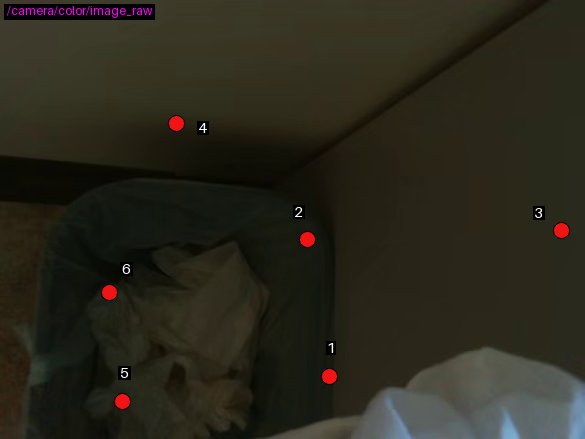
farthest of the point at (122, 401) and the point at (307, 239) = point at (122, 401)
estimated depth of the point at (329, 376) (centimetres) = 52
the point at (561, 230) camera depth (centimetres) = 27
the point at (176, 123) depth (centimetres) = 52
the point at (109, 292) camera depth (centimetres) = 59
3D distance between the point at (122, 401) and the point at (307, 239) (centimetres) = 32
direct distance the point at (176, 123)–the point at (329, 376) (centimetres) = 28
